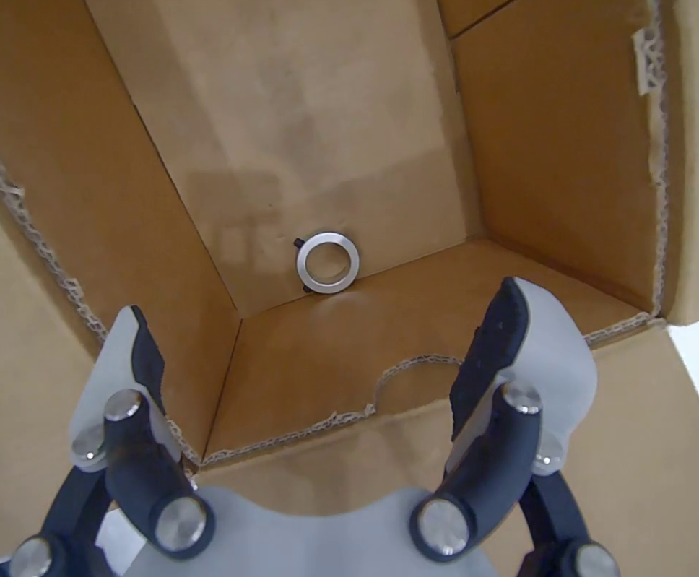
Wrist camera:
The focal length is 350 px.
depth of point (x=126, y=48)
(in m) Format: JSON
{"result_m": 0.207}

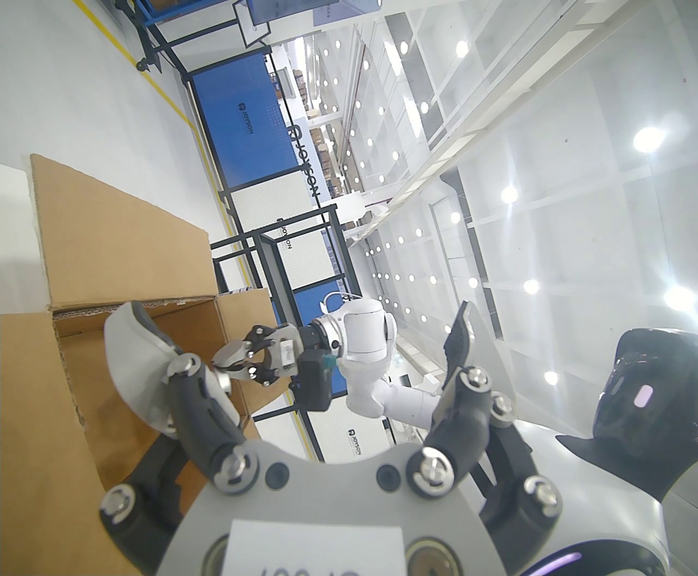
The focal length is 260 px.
depth of the box wall at (x=126, y=262)
(in m) Format: JSON
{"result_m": 0.255}

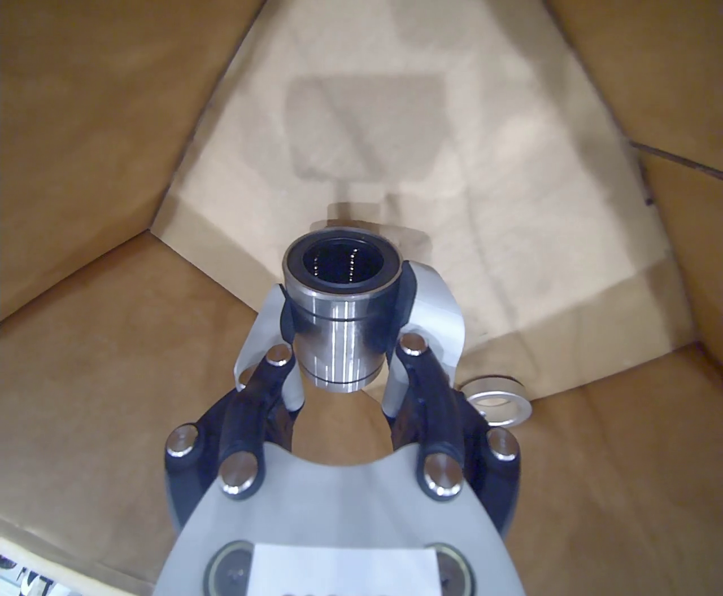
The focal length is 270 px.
depth of the steel bearing sleeve at (x=339, y=266)
(in m) Format: JSON
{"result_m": 0.120}

